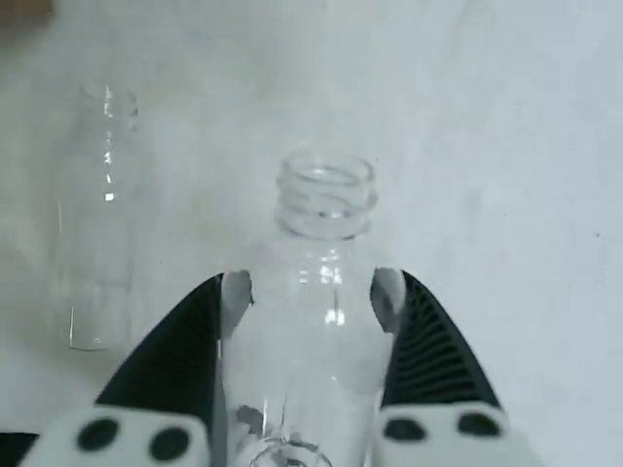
[request] How far into the scene is the surface at column 248, row 86, counting from the camera? A rough figure will do.
[reply] Approx. 17 cm.
[request] How far into the scene is the surface at column 194, row 247, counting from the camera? A rough figure will do.
[reply] Approx. 20 cm.
[request] How far into the scene is the surface at column 508, row 203, counting from the camera? A rough figure will do.
[reply] Approx. 18 cm.
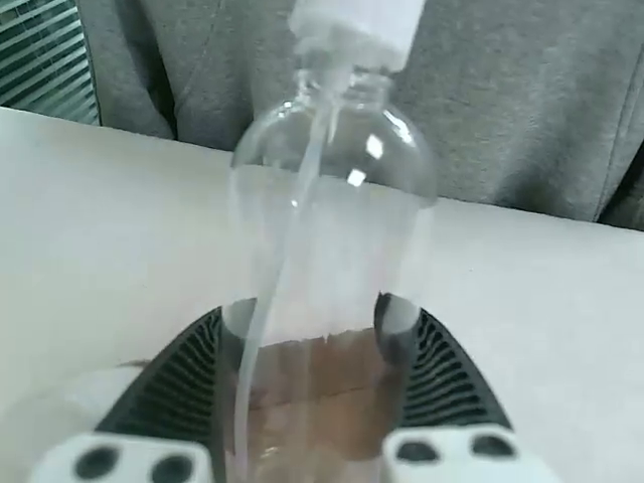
[request] How far into the scene is the surface at column 160, row 226, counting from the camera? A rough figure will do.
[reply] Approx. 33 cm.
[request] How far into the scene is the surface at column 185, row 356, counting from the camera? A rough figure will do.
[reply] Approx. 10 cm.
[request] How far into the scene is the surface at column 196, row 240, counting from the camera? A rough figure will do.
[reply] Approx. 32 cm.
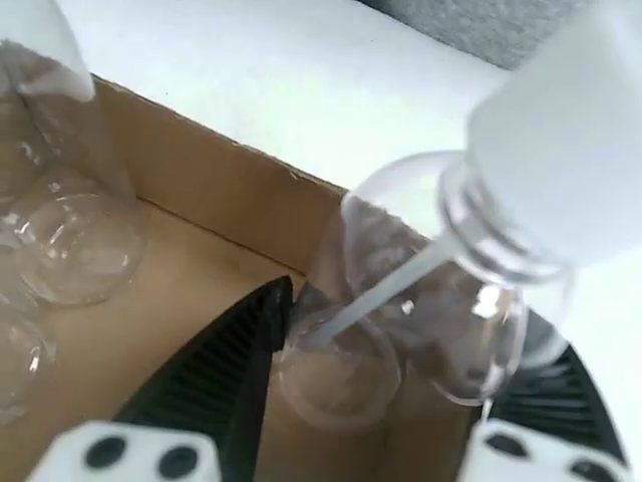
[request] How far into the scene is the surface at column 423, row 80, counting from the camera? A rough figure will do.
[reply] Approx. 22 cm.
[request] How far into the scene is the surface at column 242, row 129, counting from the camera? A rough figure will do.
[reply] Approx. 19 cm.
[request] How far into the scene is the surface at column 608, row 370, counting from the camera? A rough figure will do.
[reply] Approx. 17 cm.
